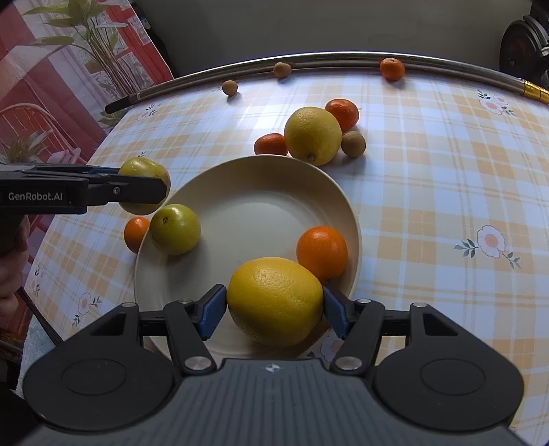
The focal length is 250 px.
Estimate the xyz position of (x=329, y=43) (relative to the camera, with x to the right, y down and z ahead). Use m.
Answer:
(0.299, -0.971, 1.080)

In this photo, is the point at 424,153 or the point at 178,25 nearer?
the point at 424,153

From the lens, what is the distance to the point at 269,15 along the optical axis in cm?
101.1

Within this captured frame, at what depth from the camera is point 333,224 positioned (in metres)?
0.199

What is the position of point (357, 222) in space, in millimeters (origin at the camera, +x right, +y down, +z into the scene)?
(59, -3, 172)

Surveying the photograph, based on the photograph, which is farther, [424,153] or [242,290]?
[424,153]

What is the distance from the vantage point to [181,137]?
352 mm

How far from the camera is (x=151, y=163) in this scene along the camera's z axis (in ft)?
0.580

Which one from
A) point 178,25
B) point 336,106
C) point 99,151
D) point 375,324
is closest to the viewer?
point 375,324

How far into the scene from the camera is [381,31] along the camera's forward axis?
3.009 ft

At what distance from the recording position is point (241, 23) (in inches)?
42.58

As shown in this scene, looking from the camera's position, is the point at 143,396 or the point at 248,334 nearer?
the point at 143,396

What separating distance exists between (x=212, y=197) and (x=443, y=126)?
270 mm

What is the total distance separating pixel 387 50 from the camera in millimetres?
1000

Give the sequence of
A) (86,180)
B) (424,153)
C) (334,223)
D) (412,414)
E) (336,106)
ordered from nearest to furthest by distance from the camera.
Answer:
(412,414)
(86,180)
(334,223)
(424,153)
(336,106)

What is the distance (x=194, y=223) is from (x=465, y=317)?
23.0 cm

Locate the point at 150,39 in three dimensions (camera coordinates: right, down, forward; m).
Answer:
(-0.486, -0.741, 0.723)

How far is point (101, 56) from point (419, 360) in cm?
105.1

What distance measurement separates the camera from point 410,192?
0.202 metres

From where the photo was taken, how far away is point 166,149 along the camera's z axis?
0.348 meters

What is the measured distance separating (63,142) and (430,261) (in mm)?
975

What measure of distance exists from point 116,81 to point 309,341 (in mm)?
1009

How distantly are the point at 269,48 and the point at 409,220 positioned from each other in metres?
1.434
